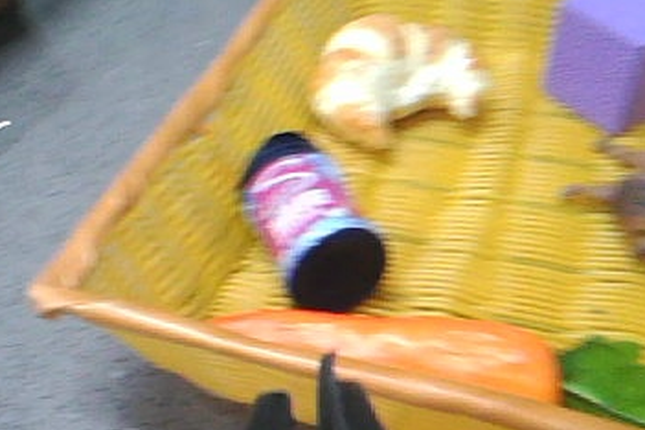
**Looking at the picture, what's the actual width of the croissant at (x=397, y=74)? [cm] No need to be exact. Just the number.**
9

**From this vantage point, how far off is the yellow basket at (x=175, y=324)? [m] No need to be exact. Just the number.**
0.29

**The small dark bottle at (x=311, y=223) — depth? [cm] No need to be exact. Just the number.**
37

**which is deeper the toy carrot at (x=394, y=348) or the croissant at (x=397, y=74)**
croissant

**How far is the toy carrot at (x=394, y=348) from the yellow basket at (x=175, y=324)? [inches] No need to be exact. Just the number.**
3

